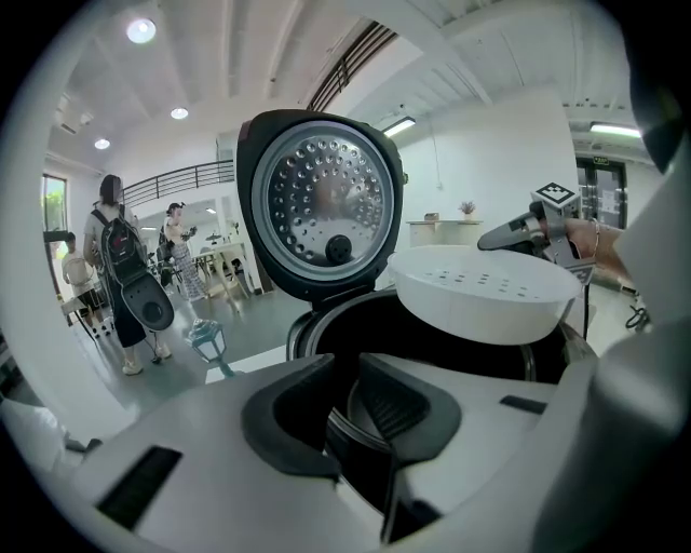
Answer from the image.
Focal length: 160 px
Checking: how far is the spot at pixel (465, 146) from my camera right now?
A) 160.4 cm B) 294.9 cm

A)

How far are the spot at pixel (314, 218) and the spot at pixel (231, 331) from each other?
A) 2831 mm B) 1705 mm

B)

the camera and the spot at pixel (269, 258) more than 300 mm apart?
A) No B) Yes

A)

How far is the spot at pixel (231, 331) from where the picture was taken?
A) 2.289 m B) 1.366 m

B)

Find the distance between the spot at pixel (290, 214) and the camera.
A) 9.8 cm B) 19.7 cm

B)

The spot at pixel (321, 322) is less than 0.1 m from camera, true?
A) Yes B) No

B)

